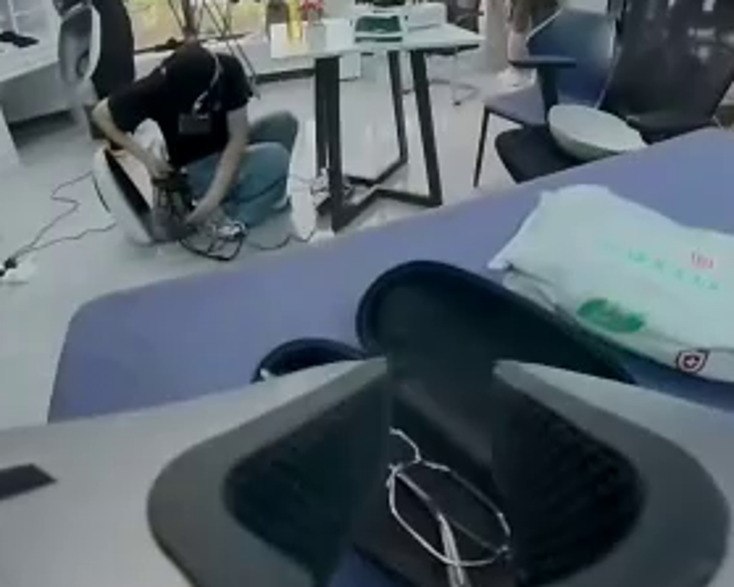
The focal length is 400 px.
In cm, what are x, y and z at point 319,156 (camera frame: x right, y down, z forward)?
(-26.5, -70.2, 201.5)

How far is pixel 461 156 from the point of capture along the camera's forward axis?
2176mm

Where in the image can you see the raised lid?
(459,311)

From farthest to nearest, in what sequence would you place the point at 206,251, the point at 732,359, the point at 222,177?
1. the point at 206,251
2. the point at 222,177
3. the point at 732,359

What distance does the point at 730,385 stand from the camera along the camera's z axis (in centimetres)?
19.4

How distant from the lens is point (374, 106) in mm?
2767

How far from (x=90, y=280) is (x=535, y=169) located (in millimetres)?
1818

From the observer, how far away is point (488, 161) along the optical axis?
203.2 centimetres

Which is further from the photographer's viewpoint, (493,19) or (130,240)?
(493,19)

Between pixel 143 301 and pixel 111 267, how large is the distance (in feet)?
5.482

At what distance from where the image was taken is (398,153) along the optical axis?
2211 millimetres

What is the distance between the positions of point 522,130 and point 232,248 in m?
1.263

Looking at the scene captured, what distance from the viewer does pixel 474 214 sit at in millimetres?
344

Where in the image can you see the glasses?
[445, 511]

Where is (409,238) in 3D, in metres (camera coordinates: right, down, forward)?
(0.034, -0.045, 0.330)

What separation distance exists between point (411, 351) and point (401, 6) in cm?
152.6

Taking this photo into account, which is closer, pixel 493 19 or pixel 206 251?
pixel 206 251

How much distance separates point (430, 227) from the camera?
1.108 ft

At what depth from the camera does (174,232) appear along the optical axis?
1.713 m
